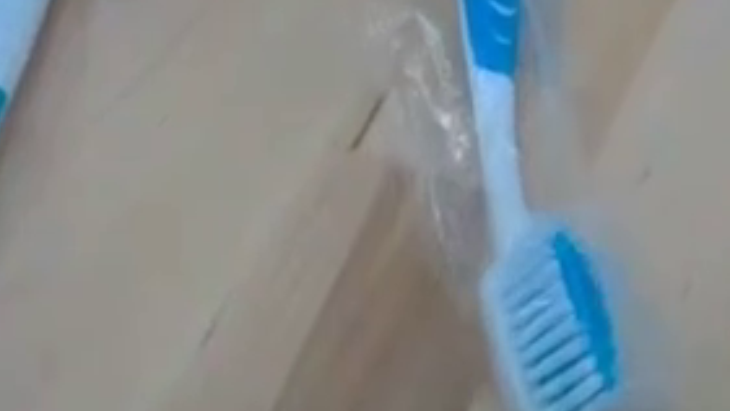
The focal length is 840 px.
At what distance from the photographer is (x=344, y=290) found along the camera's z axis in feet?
0.367

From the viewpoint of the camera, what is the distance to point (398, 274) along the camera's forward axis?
0.111 m

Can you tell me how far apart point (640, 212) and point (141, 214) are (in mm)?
70

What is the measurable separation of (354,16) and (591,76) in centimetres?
3.8

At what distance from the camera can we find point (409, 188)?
116 millimetres

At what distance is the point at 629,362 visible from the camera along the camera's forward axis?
95 millimetres

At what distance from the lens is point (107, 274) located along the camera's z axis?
0.410 feet

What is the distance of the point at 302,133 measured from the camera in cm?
12.6

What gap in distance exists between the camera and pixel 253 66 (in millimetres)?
134

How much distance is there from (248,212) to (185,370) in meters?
0.023

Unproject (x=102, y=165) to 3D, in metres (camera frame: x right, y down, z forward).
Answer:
(-0.038, -0.005, 0.134)

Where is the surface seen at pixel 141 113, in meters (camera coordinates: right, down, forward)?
(-0.032, -0.013, 0.137)

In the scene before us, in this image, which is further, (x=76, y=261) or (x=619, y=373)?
(x=76, y=261)

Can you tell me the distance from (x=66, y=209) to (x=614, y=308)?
0.081 meters

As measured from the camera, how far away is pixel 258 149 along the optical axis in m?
0.127

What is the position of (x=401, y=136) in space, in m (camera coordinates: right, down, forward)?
(0.005, -0.009, 0.121)

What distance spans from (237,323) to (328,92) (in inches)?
1.44

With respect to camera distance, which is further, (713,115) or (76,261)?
(76,261)

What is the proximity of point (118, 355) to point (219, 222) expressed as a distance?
0.022 meters

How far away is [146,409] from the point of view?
0.370 ft

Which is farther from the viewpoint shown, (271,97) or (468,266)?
(271,97)
